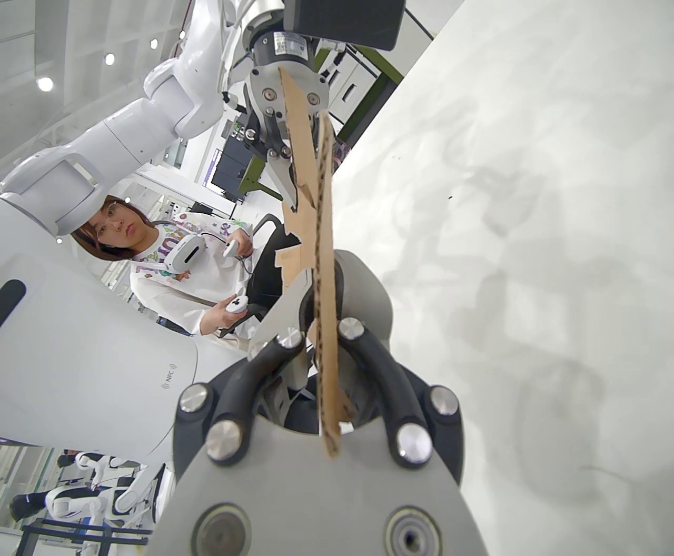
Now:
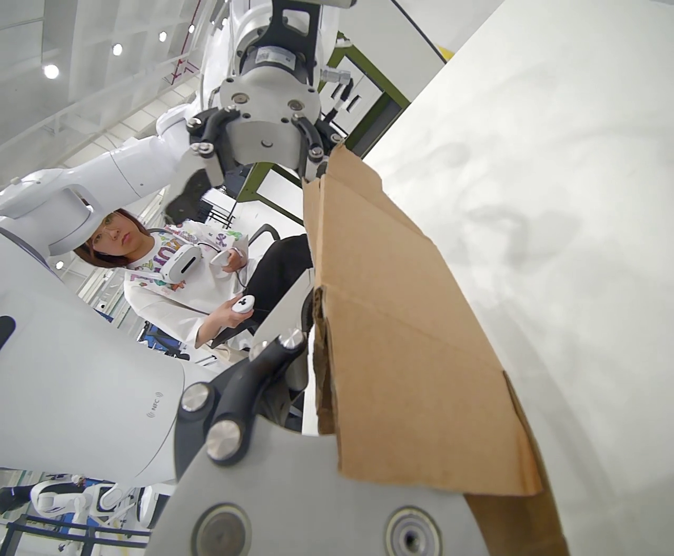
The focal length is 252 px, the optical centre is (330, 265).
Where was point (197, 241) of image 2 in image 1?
[201, 231]
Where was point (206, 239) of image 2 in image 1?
[210, 229]
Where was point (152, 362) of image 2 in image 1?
[164, 338]
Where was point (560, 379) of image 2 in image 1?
[586, 282]
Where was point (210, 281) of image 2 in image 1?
[215, 271]
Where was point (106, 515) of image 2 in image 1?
[122, 519]
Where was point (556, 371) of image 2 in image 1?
[581, 275]
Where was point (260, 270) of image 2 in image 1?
[264, 259]
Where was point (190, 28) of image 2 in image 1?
[181, 34]
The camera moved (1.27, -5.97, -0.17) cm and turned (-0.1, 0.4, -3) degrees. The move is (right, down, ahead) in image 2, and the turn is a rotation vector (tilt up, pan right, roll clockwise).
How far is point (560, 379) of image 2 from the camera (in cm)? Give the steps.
In image 1: (586, 282)
Lens distortion: too large to triangulate
Depth: about 16.3 cm
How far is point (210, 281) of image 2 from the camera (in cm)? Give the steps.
In image 1: (215, 271)
Lens distortion: small
With the camera's turn undone = (215, 271) rotated by (0.1, -0.4, 3) degrees = (213, 264)
Shift in y = 264 - 281 = -17 px
Pixels from centre = 264 - 265 = -1 px
Depth = (focal length * move down - pixels from centre * move ahead) / shift = (252 * (-5.97) - (-1) * (-0.17)) / (-17) = (-1504.44 - 0.17) / (-17) = -1504.61 / (-17) = 88.5 cm
